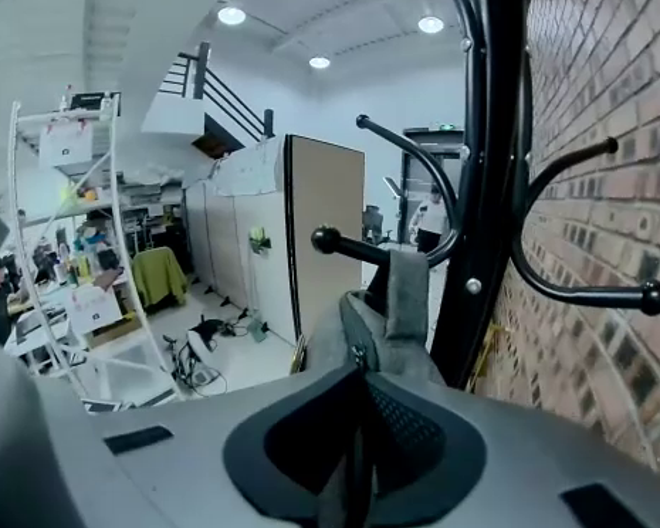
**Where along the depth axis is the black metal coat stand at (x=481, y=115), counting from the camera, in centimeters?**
11.2 cm

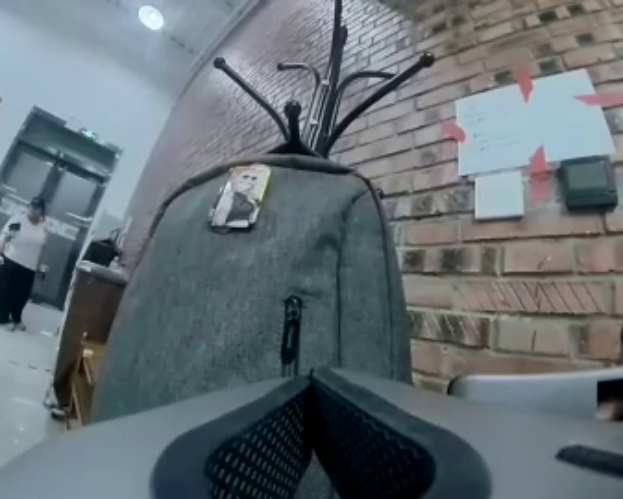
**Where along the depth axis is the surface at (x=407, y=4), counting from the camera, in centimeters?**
80.3 cm

